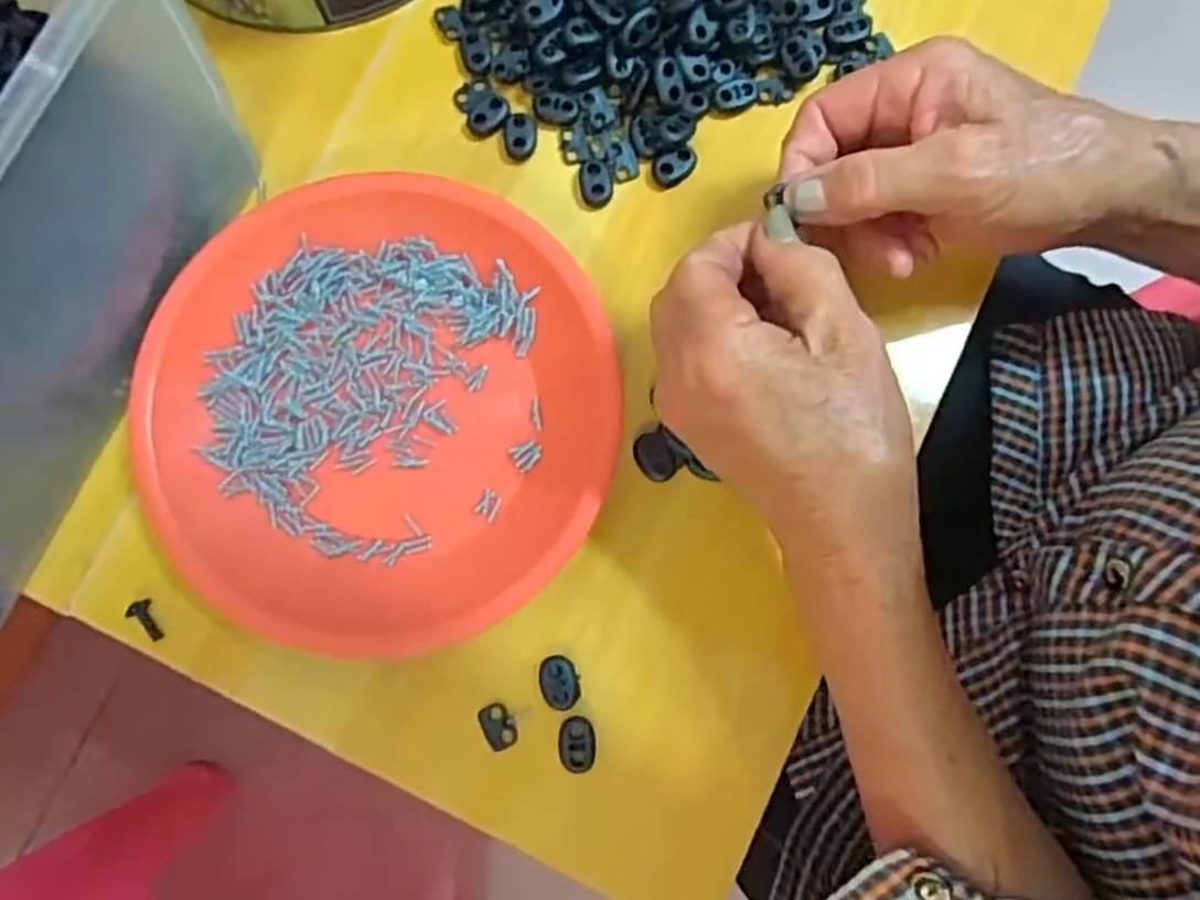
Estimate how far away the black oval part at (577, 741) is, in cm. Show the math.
Edge pixels: (577, 715), (577, 773)
Real span ≈ 2.4 cm
Span in the image = 773 - 715 = 58 px
Focal length ≈ 800 px
Depth = focal length · real span / span in the image = 800 · 2.4 / 58 = 33.1 cm
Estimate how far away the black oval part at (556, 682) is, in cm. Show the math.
Edge pixels: (559, 654), (559, 711)
Real span ≈ 2.3 cm
Span in the image = 711 - 654 = 57 px
Depth = focal length · real span / span in the image = 800 · 2.3 / 57 = 32.3 cm
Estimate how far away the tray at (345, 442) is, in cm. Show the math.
Edge pixels: (127, 414), (621, 414)
Real span ≈ 20.7 cm
Span in the image = 621 - 127 = 494 px
Depth = focal length · real span / span in the image = 800 · 20.7 / 494 = 33.5 cm
